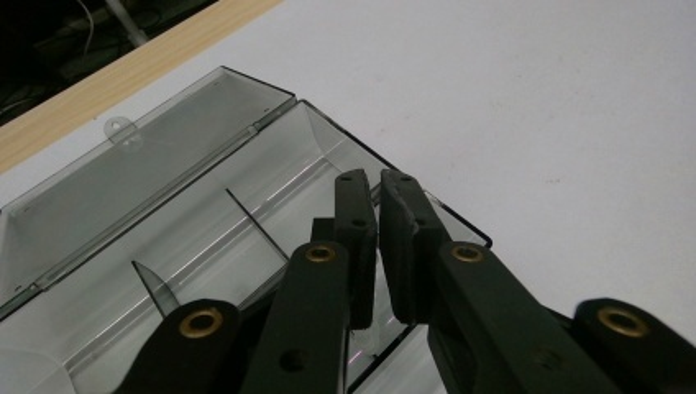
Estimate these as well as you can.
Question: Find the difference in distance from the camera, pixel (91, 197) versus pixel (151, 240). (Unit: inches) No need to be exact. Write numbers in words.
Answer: Two inches

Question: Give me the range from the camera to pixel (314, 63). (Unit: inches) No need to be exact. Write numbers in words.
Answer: Eleven inches

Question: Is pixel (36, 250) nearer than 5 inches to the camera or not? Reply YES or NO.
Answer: NO

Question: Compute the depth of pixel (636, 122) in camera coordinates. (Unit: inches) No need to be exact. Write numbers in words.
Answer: Eight inches

